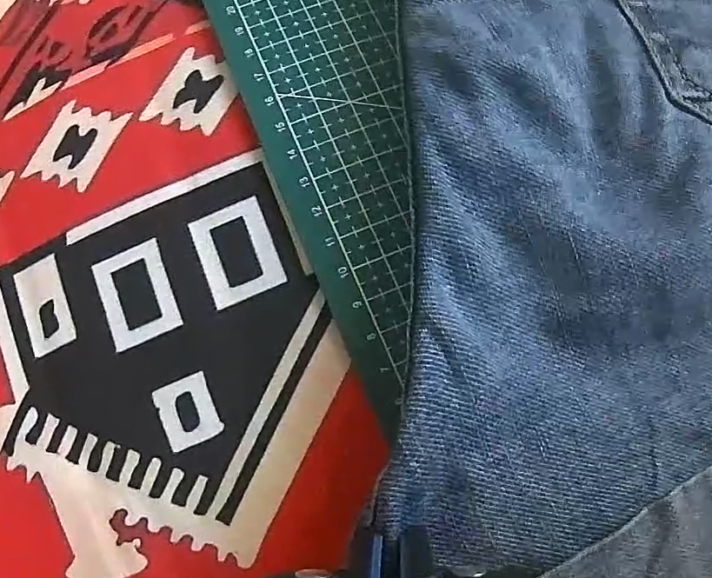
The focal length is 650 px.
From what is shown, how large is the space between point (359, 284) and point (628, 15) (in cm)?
13.3

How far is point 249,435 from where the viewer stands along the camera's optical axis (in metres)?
0.183

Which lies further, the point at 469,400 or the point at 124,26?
the point at 124,26

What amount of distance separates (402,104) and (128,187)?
0.090 metres

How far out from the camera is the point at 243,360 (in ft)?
0.615

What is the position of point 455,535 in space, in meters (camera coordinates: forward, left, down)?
(0.159, -0.026, 0.064)

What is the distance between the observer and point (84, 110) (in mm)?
202

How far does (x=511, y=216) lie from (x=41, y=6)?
19.0 cm

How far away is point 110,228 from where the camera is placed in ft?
0.638

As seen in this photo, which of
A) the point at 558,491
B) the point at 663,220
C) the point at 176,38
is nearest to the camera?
the point at 558,491

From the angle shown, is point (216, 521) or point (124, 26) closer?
point (216, 521)

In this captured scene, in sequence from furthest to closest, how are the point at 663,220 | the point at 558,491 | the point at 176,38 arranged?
the point at 176,38
the point at 663,220
the point at 558,491

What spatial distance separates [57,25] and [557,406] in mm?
217

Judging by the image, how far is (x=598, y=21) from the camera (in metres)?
0.196

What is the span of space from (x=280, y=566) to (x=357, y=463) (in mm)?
39

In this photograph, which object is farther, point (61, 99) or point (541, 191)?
point (61, 99)

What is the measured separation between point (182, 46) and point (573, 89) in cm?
12.9

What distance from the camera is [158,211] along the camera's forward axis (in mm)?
196

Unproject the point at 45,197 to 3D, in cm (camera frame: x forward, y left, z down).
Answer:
(19.6, 10.3, -3.3)

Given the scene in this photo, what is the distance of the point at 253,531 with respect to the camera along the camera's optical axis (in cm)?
17.8

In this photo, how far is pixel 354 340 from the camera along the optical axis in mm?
187

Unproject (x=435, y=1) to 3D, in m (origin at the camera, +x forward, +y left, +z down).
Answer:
(0.190, -0.024, -0.092)

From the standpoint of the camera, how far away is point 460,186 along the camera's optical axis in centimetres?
18.0
